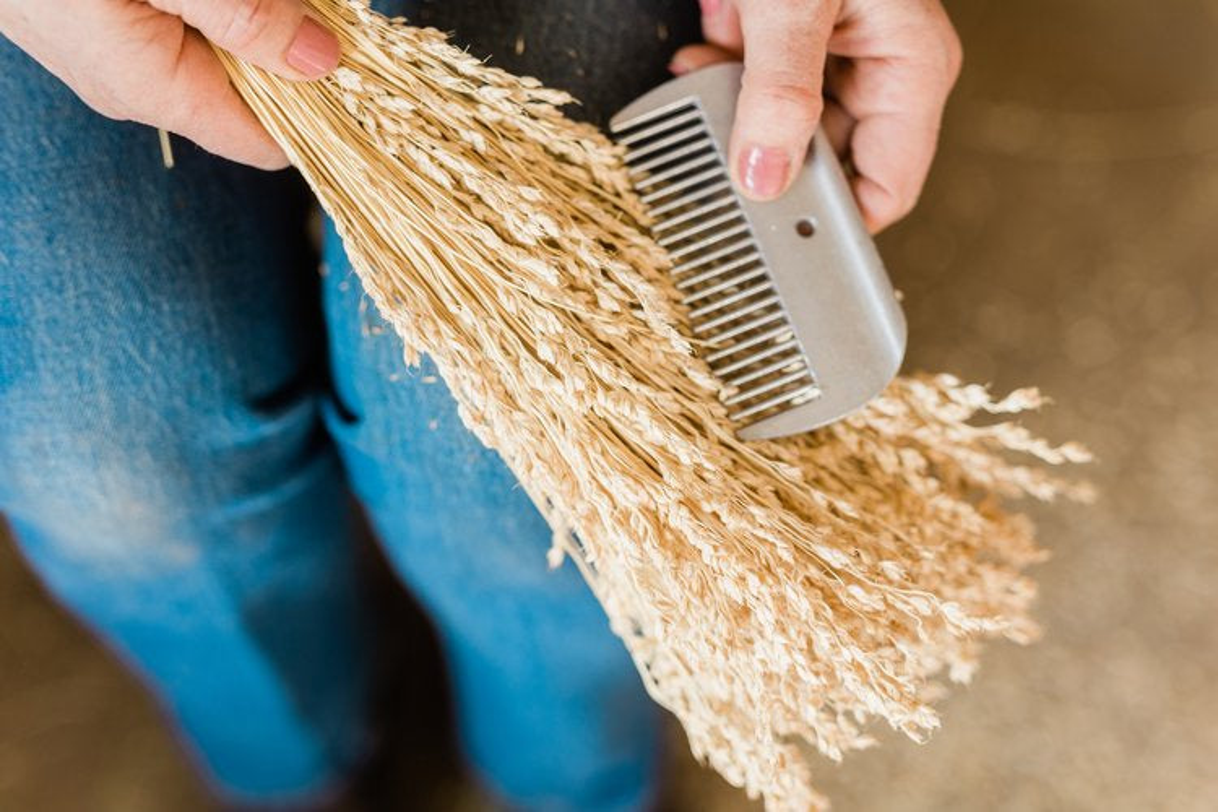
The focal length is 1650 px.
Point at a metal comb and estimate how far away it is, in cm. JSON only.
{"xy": [762, 263], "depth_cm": 42.5}
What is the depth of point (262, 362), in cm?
46.3
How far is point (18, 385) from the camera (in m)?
0.433
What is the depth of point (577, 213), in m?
0.412
